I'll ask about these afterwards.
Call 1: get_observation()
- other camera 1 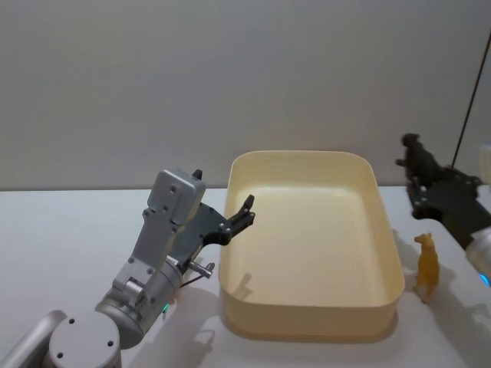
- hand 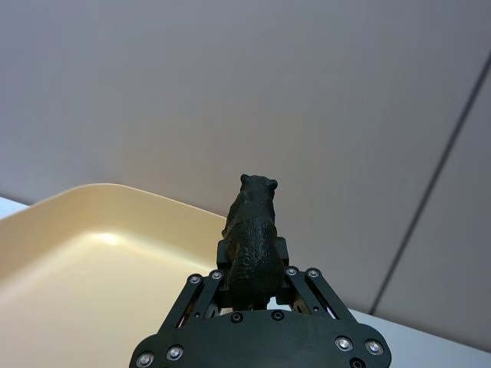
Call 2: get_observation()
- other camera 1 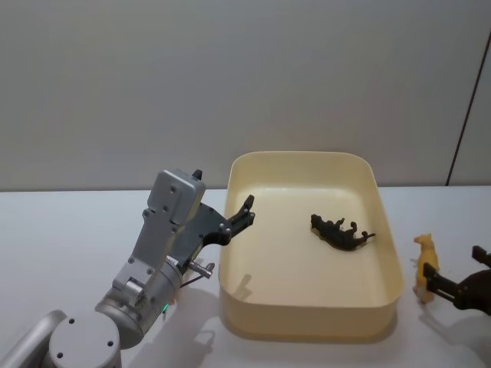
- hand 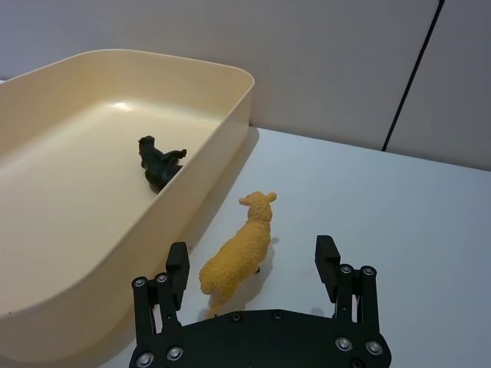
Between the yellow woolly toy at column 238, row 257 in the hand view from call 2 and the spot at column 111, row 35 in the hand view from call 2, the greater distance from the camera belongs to the spot at column 111, row 35 in the hand view from call 2.
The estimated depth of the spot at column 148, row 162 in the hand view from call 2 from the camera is 326 mm.
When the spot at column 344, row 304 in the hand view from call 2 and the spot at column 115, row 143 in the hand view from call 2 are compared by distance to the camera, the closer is the spot at column 344, row 304 in the hand view from call 2.
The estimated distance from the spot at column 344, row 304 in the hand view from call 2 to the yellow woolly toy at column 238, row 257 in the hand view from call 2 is 88 mm.
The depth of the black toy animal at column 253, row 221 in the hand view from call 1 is 152 mm.
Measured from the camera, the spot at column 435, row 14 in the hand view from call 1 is 246 mm away.
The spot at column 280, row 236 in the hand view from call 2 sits 291 mm from the camera.
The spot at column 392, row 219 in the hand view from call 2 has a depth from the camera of 309 mm.
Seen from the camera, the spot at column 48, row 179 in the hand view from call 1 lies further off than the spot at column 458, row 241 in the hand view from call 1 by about 137 mm.
